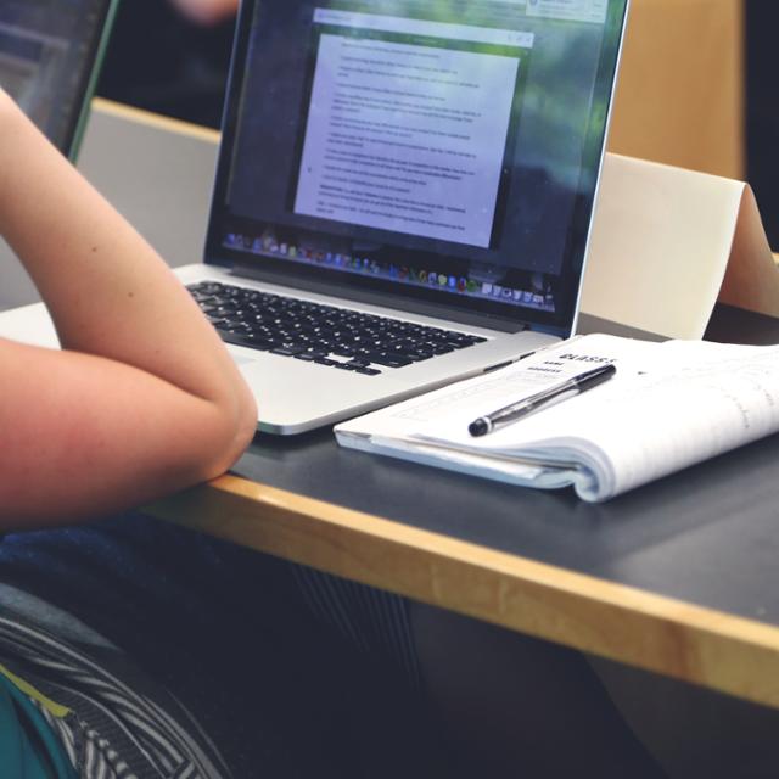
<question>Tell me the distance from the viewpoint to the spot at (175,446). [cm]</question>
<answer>125.3 cm.</answer>
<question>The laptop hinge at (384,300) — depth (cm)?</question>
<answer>175.0 cm.</answer>
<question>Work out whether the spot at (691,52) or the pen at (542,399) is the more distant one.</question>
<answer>The spot at (691,52).</answer>
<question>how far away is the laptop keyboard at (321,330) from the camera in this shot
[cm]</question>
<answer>162.5 cm.</answer>
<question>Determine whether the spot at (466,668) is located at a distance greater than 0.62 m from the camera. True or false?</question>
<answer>True.</answer>
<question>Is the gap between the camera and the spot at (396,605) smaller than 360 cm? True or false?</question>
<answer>True.</answer>
